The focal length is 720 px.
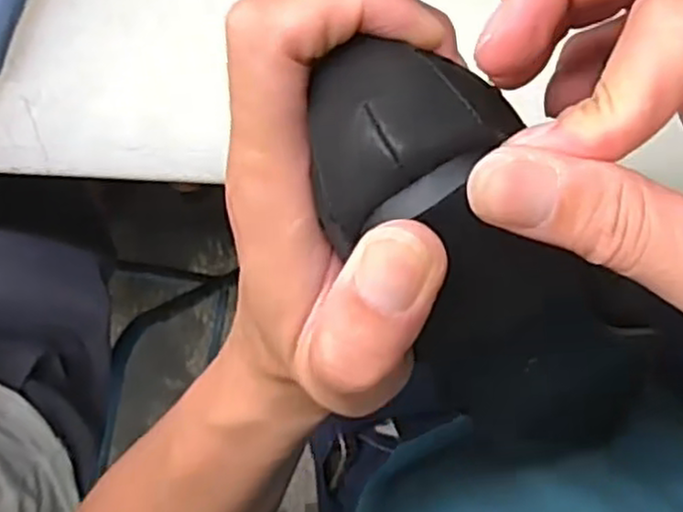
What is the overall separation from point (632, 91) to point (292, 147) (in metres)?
0.086

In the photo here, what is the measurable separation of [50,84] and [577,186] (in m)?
0.395

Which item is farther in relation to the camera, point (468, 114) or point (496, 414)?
point (496, 414)

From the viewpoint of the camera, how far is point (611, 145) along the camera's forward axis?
0.156m

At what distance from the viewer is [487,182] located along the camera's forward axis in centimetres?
15.8

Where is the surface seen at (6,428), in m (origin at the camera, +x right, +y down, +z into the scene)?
(-0.248, 0.124, 0.618)

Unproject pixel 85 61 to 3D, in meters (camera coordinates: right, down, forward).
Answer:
(-0.159, -0.125, 0.470)

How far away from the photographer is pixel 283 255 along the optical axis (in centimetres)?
20.5

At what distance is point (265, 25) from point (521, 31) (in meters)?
0.063

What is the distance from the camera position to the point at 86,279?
2.381 ft

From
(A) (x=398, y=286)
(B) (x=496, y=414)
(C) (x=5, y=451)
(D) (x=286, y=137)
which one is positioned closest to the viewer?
(A) (x=398, y=286)

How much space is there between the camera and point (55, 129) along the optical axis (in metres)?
0.467

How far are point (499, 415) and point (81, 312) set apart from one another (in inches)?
15.50

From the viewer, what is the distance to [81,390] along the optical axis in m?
0.686

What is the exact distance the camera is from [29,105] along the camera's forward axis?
1.516ft

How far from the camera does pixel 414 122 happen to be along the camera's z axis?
167 mm

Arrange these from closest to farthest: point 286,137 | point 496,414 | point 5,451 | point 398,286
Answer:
point 398,286, point 286,137, point 496,414, point 5,451

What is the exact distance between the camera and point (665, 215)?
0.154 metres

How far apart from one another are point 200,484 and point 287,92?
0.612 feet

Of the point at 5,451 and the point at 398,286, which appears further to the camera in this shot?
the point at 5,451

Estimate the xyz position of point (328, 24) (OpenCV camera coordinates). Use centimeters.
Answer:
(-0.3, -5.8, 17.5)

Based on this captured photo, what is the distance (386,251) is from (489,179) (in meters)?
0.028
